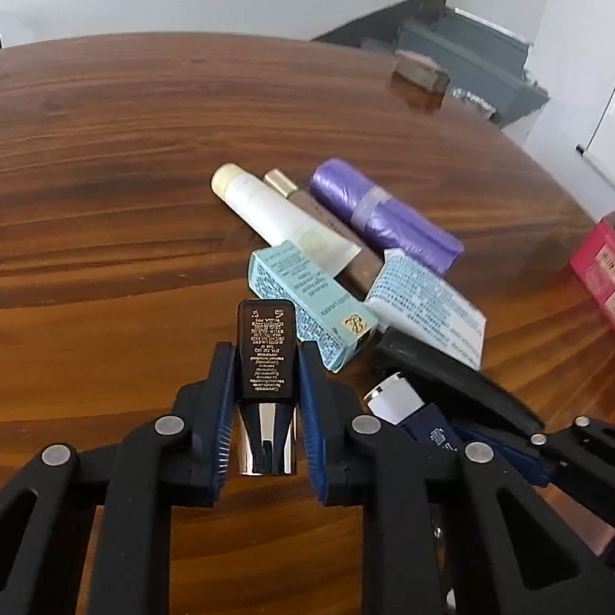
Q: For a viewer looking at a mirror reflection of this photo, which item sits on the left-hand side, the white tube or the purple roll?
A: The purple roll.
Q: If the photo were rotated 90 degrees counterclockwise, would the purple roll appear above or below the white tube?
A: Above.
